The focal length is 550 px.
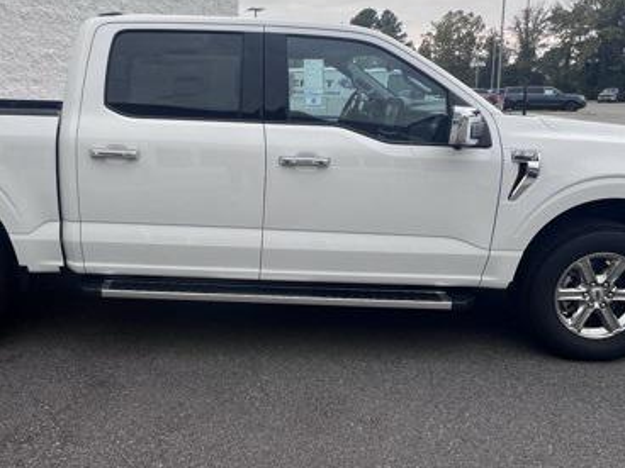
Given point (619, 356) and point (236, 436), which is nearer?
point (236, 436)

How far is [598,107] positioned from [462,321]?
169ft

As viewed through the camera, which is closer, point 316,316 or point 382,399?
point 382,399

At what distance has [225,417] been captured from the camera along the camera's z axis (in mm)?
2902

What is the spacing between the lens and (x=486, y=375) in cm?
353

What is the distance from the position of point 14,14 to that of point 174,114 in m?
5.96

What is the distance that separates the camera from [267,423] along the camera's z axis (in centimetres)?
290

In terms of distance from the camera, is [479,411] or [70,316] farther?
[70,316]

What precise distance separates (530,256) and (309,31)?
196cm

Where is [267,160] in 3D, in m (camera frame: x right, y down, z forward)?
(-0.27, -0.43, 3.19)

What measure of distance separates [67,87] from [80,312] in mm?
1714

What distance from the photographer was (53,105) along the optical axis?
12.9ft

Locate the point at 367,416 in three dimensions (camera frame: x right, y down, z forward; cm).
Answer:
(26, 92, 304)

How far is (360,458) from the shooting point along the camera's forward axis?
8.90 ft

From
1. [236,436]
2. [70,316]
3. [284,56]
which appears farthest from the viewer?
[70,316]

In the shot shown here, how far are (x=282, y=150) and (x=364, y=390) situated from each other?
1.42 m

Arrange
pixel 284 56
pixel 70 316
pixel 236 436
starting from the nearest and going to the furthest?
pixel 236 436 → pixel 284 56 → pixel 70 316

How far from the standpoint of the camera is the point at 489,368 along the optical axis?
11.8 ft

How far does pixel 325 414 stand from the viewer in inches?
119

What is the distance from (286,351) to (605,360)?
195 centimetres

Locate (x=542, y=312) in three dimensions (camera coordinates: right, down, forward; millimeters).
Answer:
(1358, 453, 3662)

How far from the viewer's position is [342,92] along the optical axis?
3338mm

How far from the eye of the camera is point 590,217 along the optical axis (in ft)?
12.1
